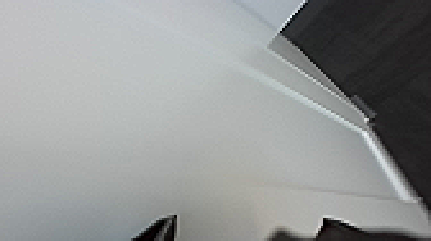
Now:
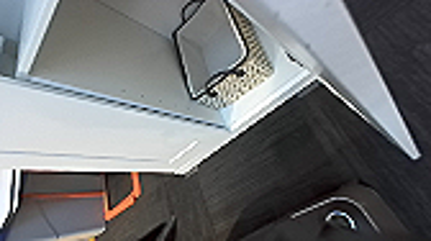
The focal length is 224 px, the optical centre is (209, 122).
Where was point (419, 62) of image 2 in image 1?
out of view
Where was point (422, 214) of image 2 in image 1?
out of view
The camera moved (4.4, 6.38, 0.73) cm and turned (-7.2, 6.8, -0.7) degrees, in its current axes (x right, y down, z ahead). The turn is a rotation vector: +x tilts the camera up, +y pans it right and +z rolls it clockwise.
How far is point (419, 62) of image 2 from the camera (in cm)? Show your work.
Match in image 1: out of view, so can't triangulate
Depth by eye ≈ 65.5 cm
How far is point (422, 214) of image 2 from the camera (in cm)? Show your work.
Match in image 1: out of view, so can't triangulate
Depth by eye ≈ 58.6 cm
